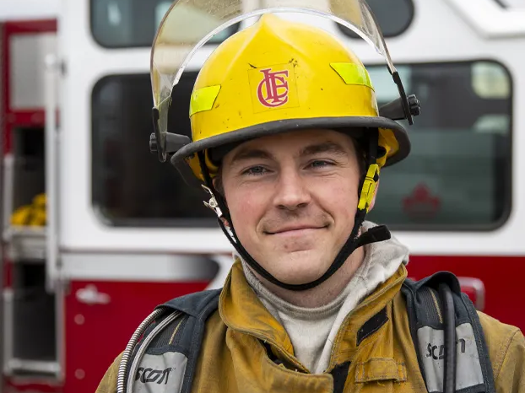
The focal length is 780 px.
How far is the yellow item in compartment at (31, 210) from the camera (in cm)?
428.9
